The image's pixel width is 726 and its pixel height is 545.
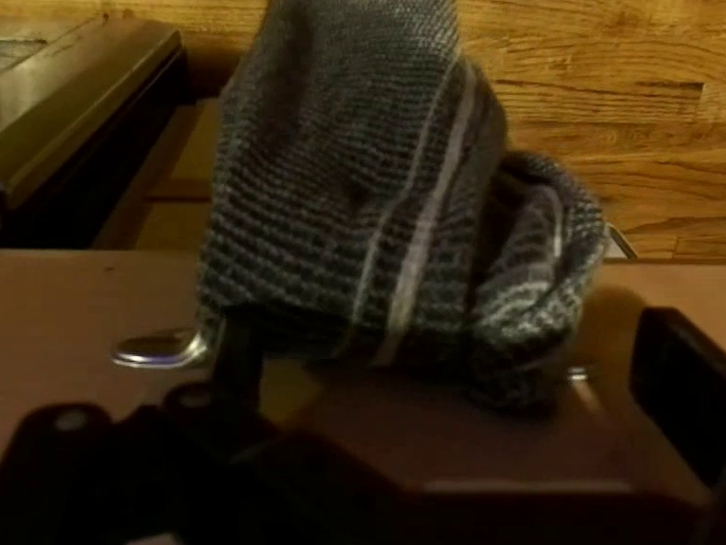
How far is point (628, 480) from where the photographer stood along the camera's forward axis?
0.148 meters

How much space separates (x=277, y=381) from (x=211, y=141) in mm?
583

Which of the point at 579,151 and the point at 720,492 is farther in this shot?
the point at 579,151

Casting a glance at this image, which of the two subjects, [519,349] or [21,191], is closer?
[519,349]

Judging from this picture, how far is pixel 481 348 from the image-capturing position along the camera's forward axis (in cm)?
16.2

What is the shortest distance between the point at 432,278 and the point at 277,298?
3.5 cm

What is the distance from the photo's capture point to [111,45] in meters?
0.739

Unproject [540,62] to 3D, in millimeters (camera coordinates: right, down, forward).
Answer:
(235, -281, 948)

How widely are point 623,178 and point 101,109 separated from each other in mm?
741

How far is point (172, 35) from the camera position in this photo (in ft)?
2.819

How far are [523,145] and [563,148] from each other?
0.184ft

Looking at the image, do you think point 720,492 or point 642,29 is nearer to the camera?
point 720,492

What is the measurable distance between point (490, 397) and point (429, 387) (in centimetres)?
1.5

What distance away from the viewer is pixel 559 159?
1011 millimetres

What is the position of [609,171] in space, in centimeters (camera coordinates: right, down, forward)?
(35.1, -14.5, 102.1)

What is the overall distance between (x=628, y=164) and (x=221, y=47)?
0.592m

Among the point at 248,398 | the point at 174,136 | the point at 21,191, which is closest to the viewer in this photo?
the point at 248,398

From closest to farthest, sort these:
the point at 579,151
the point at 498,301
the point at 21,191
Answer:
the point at 498,301 < the point at 21,191 < the point at 579,151

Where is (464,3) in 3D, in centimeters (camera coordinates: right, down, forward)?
(13.0, -34.7, 91.0)

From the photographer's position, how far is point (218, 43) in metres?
0.921

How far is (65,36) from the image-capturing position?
765 mm

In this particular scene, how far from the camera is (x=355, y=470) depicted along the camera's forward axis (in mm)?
91

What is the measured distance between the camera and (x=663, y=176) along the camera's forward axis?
1.028 m
